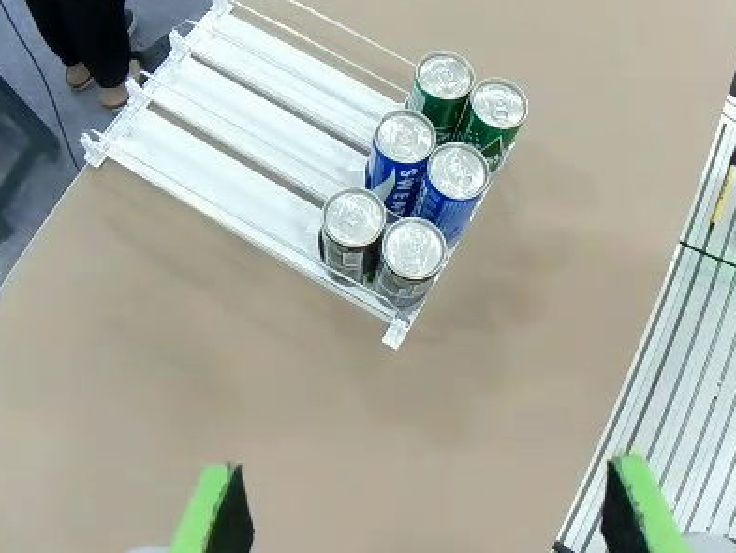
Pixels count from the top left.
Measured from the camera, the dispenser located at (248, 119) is 69.1 centimeters away.
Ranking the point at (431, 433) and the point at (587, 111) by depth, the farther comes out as the point at (587, 111).
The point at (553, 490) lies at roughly 60.8 centimeters from the camera.
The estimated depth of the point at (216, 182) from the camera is 66.8 centimeters.
